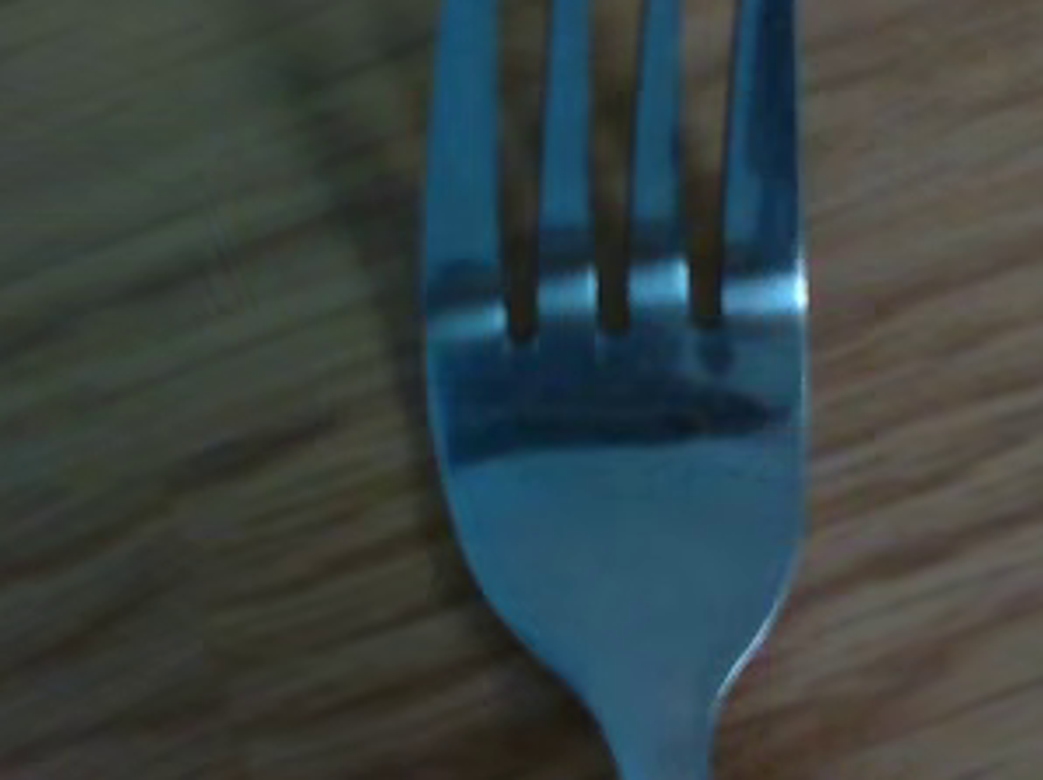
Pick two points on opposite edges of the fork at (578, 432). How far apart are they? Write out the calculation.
Real span ~ 2.5 cm
Opposite edges: (434, 436), (801, 427)
Apparent span = sqrt((801 - 434)**2 + (436 - 427)**2) = 367 px
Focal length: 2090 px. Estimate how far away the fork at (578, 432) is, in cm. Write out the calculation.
Depth = focal length * real span / apparent span = 2090 * 2.5 / 367 = 14.2 cm
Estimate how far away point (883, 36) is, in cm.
15.5
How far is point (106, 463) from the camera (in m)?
0.151
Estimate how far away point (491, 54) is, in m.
0.150
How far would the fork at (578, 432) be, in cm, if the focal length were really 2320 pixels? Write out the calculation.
Depth = focal length * real span / apparent span = 2320 * 2.5 / 367 = 15.8 cm
